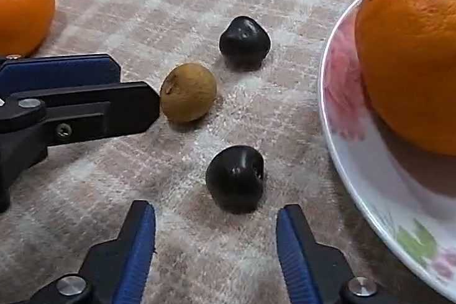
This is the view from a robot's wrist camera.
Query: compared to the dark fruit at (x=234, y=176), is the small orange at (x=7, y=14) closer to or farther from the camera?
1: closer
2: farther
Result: 2: farther
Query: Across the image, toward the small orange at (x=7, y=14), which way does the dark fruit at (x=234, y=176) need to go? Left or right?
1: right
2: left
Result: 2: left
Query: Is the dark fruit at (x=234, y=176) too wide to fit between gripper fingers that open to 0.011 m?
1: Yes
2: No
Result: 1: Yes
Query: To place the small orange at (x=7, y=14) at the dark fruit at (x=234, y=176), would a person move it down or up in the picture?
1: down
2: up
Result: 1: down
